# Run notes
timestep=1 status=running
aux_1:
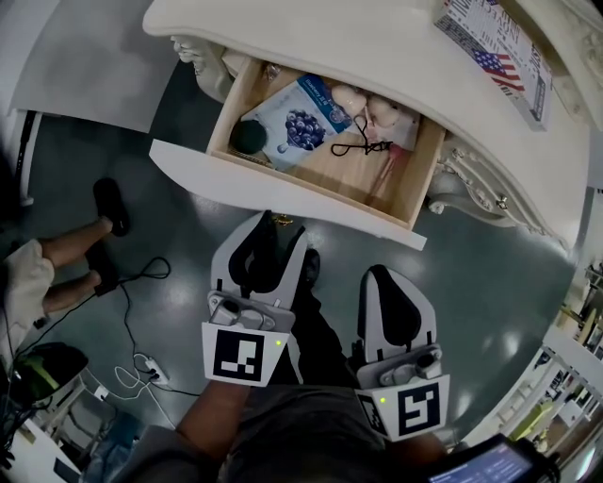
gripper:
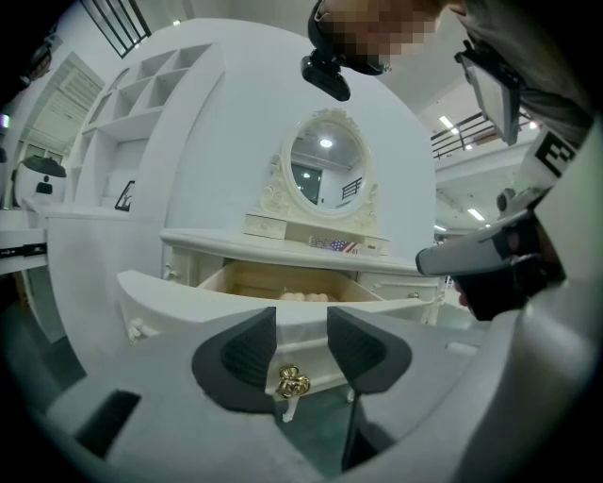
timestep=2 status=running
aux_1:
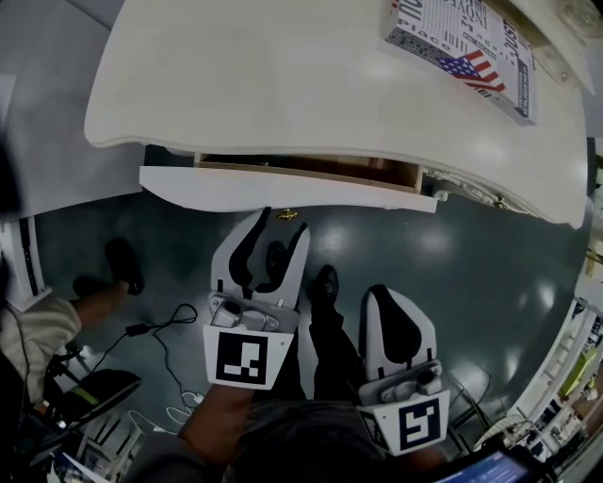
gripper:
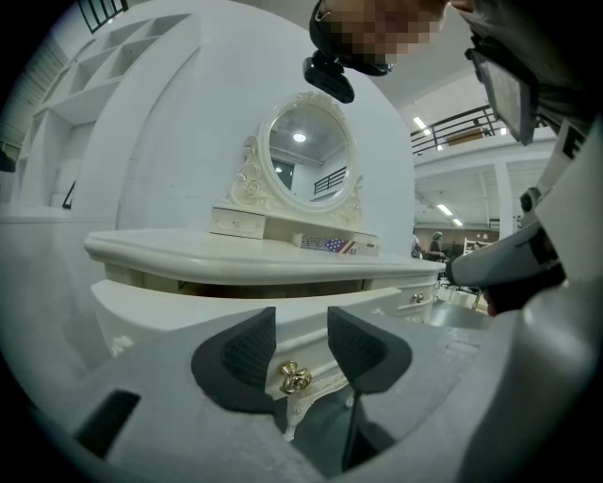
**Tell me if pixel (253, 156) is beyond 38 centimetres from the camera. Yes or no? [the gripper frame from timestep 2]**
yes

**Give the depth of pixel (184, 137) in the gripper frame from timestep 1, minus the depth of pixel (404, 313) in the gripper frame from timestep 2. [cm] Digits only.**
21.9

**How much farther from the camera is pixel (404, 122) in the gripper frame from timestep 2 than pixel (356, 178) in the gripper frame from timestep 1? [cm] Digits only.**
23.2

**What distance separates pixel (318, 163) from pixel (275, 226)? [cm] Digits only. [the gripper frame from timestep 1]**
46.9

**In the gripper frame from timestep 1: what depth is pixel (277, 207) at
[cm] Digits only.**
67.0

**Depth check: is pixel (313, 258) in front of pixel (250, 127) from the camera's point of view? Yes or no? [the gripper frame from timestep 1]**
yes

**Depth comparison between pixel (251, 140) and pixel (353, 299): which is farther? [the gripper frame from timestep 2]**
pixel (251, 140)

